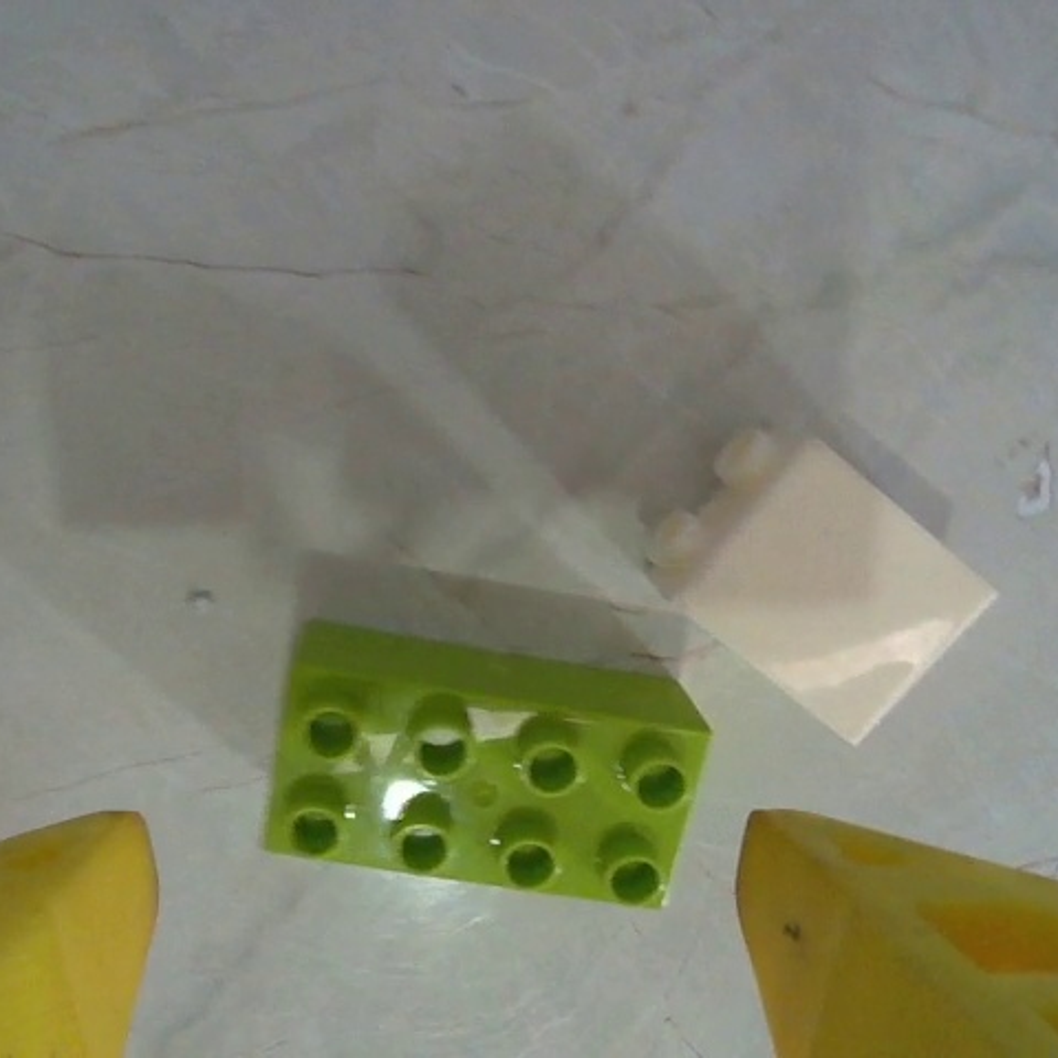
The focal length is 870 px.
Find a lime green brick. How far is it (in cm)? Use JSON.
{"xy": [490, 768], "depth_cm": 12.9}
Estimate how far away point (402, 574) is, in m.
0.142
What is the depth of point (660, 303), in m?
0.132
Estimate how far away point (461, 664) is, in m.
0.136
